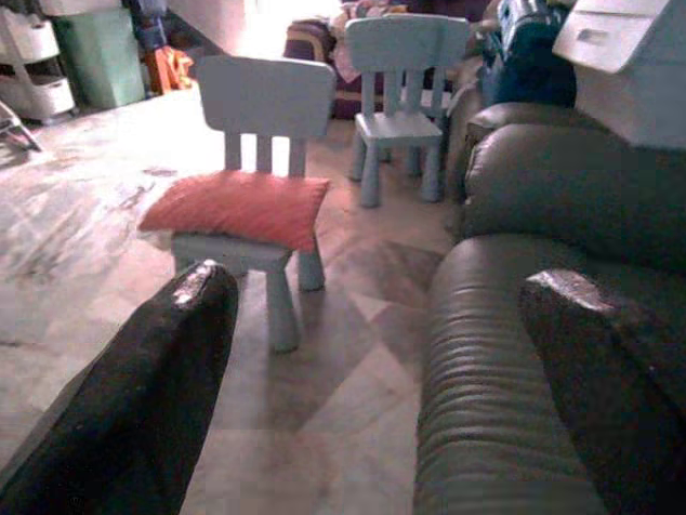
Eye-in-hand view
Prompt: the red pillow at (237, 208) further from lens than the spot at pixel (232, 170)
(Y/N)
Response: N

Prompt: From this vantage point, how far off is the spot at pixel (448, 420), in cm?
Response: About 52.7 cm

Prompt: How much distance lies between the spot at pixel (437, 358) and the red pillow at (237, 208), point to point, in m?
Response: About 0.605 m

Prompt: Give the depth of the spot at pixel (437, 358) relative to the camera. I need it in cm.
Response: About 60.9 cm

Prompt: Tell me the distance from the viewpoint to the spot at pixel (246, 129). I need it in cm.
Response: About 114.1 cm

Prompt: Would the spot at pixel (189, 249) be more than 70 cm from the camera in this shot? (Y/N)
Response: Y

